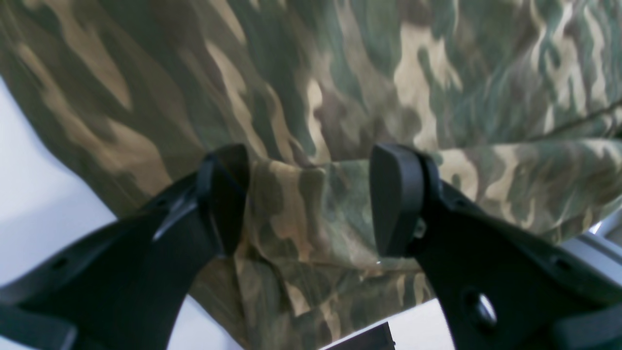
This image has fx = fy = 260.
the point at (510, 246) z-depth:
58 mm
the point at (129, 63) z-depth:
116 mm
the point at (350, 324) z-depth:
190 mm
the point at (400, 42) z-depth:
140 mm
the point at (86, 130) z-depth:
122 mm
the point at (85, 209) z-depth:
136 mm
